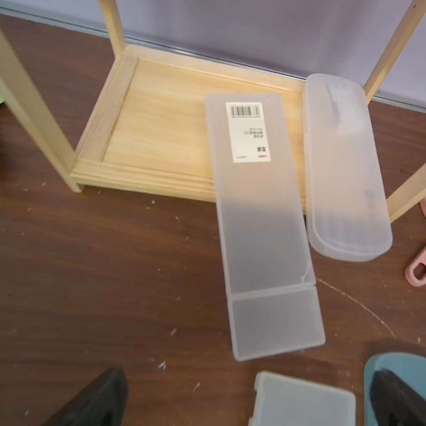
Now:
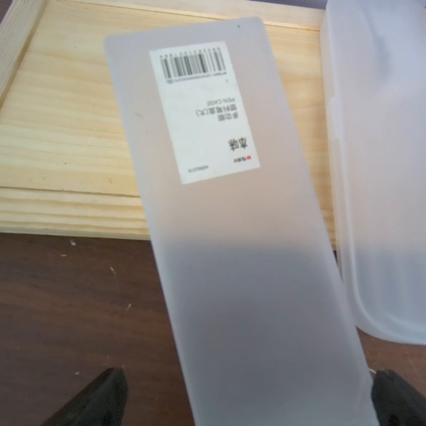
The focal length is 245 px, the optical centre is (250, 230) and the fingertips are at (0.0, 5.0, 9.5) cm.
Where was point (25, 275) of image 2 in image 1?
[127, 216]
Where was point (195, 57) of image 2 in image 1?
[246, 107]
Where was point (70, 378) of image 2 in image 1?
[155, 271]
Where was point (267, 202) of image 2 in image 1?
[274, 177]
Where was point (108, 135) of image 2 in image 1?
[179, 142]
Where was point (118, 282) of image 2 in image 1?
[180, 225]
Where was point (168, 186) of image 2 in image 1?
[227, 163]
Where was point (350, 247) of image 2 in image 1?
[312, 209]
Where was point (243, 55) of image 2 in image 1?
[269, 110]
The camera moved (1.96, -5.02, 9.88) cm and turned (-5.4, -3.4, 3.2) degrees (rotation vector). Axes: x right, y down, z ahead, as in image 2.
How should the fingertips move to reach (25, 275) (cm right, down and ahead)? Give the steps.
Match in image 1: (127, 216)
Lens distortion: small
Corrected for the turn = (127, 216) rotated by (5.4, 3.4, -3.2) degrees = (143, 200)
Parallax in x = 143 - 25 = 118 px
Pixels from centre = 143 - 250 = -107 px
Depth = (focal length * move right - pixels from centre * move ahead) / parallax = (245 * 1.96 - (-107) * 9.88) / 118 = (480.2 - (-1057.16)) / 118 = 1537.36 / 118 = 13.0 cm
Right of the camera ≈ -11.9 cm
Down from the camera ≈ 2.2 cm
From the fingertips = (right, down, depth) - fingertips = (-11.9, 2.2, 13.0) - (0.0, 5.0, 9.5) = (-11.9, -2.8, 3.5) cm
Between the fingers? no
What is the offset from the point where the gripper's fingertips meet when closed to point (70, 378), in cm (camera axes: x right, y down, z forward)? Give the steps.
Match in image 1: (155, 271)
Lens distortion: small
Corrected for the turn = (155, 271) rotated by (5.4, 3.4, -3.2) degrees = (174, 252)
Parallax in y = 252 - 378 = -126 px
Pixels from centre = 252 - 230 = 22 px
Depth = (focal length * move down - pixels from centre * move ahead) / parallax = (245 * (-5.02) - 22 * 9.88) / (-126) = (-1229.9 - 217.36) / (-126) = -1447.26 / (-126) = 11.5 cm
Right of the camera ≈ -8.5 cm
Down from the camera ≈ 6.4 cm
From the fingertips = (right, down, depth) - fingertips = (-8.5, 6.4, 11.5) - (0.0, 5.0, 9.5) = (-8.5, 1.4, 2.0) cm
Between the fingers? no
